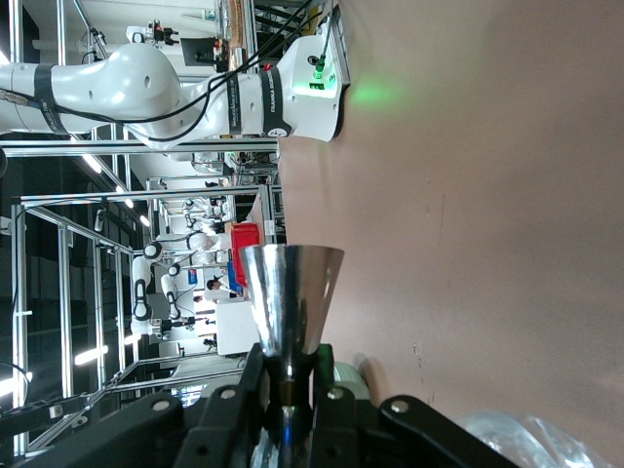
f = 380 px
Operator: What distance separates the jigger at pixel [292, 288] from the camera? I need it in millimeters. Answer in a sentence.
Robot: Relative to the camera, the jigger at pixel [292, 288] sits at a depth of 130 millimeters.
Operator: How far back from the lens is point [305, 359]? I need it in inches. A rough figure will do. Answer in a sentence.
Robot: The estimated depth of point [305, 359] from the camera is 5 inches.
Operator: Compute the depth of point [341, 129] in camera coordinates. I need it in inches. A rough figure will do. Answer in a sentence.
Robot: Point [341, 129] is at a depth of 29 inches.
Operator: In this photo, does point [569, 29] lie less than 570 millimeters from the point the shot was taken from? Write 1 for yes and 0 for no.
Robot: 1
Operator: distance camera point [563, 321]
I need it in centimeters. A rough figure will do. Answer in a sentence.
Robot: From the viewpoint of this photo, point [563, 321] is 28 centimeters away.
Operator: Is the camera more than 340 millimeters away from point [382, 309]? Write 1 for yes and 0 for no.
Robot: 1
